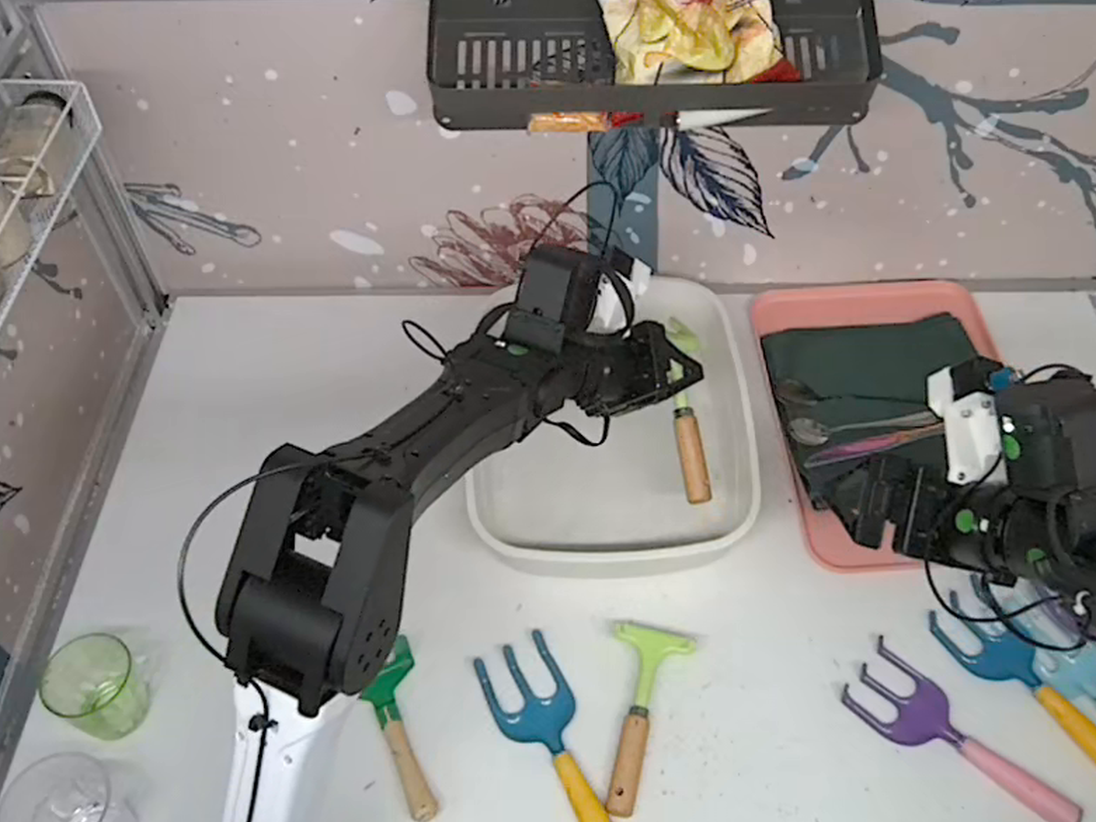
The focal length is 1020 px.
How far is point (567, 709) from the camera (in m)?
0.90
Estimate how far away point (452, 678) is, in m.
0.92
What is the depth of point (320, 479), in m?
0.61
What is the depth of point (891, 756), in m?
0.88
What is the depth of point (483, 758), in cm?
87.8
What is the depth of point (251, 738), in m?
0.60
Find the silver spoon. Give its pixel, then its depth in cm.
(807, 431), 106.9 cm
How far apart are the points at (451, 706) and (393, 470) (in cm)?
37.5
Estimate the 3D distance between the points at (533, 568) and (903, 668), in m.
0.35
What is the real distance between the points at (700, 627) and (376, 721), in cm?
30.6
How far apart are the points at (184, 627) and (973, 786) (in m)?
0.66
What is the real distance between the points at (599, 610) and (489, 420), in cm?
33.3
